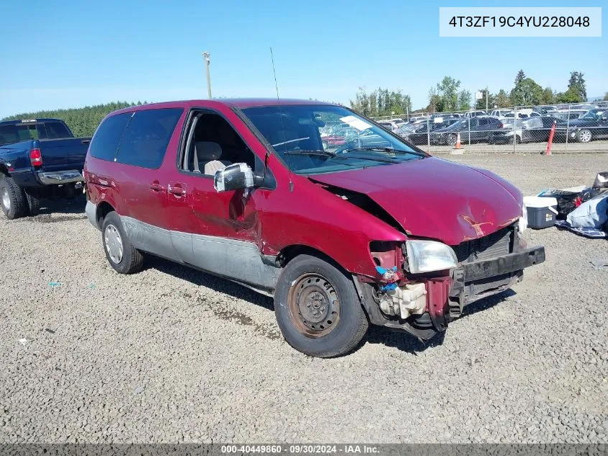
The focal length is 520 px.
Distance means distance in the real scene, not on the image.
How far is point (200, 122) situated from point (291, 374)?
8.34 feet

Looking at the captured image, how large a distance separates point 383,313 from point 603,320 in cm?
203

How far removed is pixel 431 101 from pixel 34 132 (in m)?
56.5

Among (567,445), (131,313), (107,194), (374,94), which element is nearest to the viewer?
(567,445)

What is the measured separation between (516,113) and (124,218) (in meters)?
18.6

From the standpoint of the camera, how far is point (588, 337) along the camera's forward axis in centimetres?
392

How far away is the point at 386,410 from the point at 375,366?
541 millimetres

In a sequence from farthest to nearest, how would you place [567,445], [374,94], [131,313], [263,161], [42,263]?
[374,94] > [42,263] > [131,313] > [263,161] > [567,445]

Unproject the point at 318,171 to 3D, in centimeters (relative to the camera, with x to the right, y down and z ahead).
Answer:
(11, -43, 397)

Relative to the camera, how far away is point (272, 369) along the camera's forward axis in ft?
12.2

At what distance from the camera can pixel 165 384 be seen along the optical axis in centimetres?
361

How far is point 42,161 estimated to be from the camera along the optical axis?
9434 mm

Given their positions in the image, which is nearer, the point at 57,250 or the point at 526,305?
the point at 526,305

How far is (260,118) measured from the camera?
443 centimetres

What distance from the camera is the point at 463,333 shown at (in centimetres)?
410

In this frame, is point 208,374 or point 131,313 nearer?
point 208,374

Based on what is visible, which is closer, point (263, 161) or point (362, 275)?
point (362, 275)

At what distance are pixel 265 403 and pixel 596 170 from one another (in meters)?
12.3

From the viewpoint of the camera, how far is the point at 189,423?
10.3 ft

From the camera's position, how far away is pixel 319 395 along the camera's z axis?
336cm

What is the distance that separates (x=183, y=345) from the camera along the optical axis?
4.21 meters

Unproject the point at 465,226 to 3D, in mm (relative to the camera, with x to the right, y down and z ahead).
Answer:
(1072, -10, 3446)

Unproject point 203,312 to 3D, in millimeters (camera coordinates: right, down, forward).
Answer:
(-946, 793, 4894)
